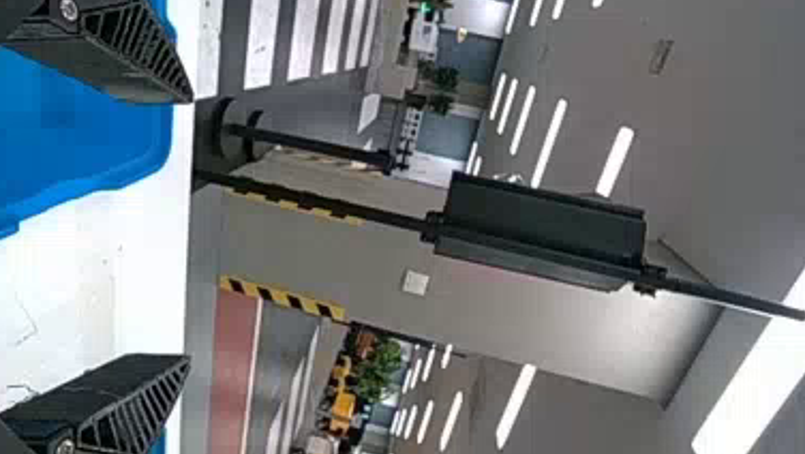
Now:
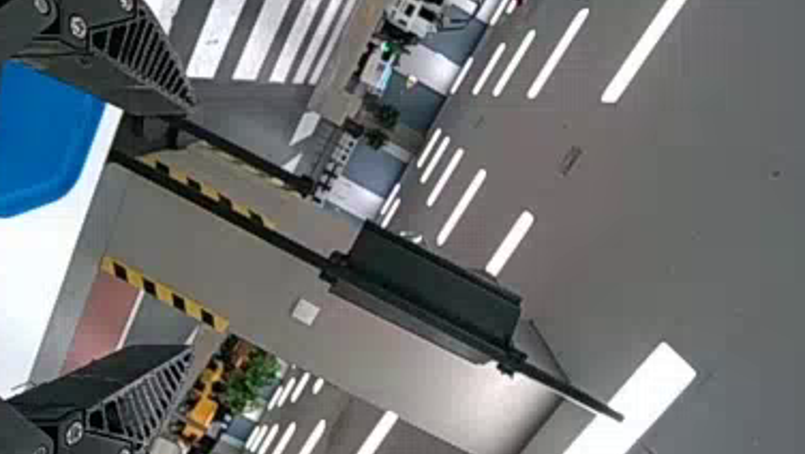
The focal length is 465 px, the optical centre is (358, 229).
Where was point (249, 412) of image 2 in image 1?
[386, 398]
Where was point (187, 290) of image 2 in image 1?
[297, 289]
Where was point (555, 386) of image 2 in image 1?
[709, 296]
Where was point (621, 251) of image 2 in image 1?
[753, 135]
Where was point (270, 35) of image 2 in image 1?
[312, 27]
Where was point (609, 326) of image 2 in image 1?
[758, 221]
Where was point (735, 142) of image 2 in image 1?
out of view
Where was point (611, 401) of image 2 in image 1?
[785, 300]
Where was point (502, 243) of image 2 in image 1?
[602, 172]
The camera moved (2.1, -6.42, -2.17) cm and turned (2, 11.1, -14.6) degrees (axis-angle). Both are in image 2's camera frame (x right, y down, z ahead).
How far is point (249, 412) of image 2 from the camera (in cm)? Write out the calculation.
Match in image 1: (386, 398)
Lens distortion: small
Without the rotation = (386, 398) rotated by (-2, -11.1, 14.6) degrees = (249, 409)
Shift in y = 409 − 412 = -3 px, too small to triangulate
Depth ≈ 1099.8 cm
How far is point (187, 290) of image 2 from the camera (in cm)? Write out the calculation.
Match in image 1: (297, 289)
Lens distortion: small
Without the rotation = (297, 289) rotated by (-2, -11.1, 14.6) degrees = (186, 279)
Shift in y = 279 − 290 = -11 px
Pixels from centre = 279 − 229 = 50 px
Depth = (focal length × move down − pixels from centre × move ahead) ÷ shift = (465 × (-6.42) − 50 × (-2.17)) ÷ (-11) = (-2985.3 − (-108.5)) ÷ (-11) = -2876.8 ÷ (-11) = 261.5 cm
